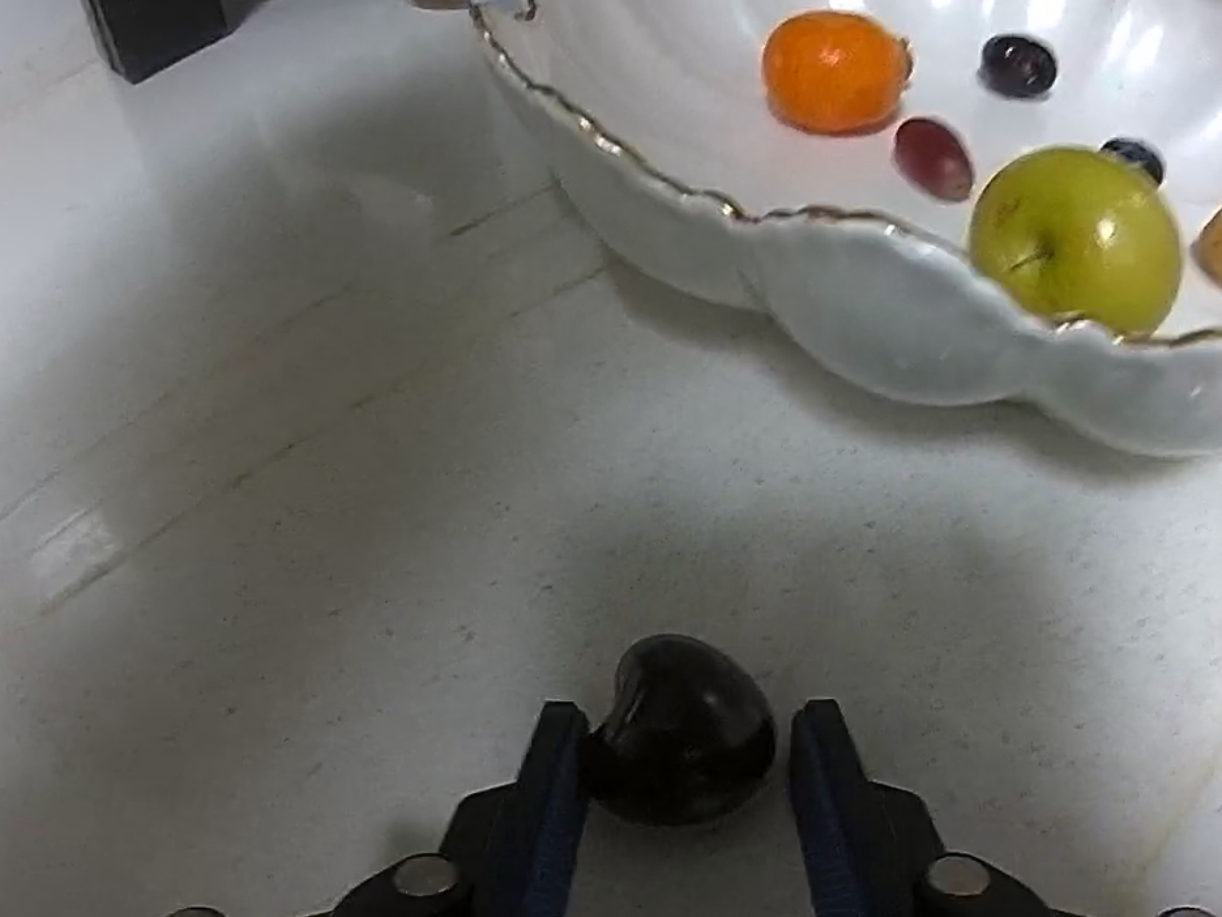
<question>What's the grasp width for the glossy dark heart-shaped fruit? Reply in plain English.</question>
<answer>I'd estimate 2.5 centimeters.</answer>
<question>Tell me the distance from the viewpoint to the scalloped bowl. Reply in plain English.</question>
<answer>It's 10.0 centimeters away.</answer>
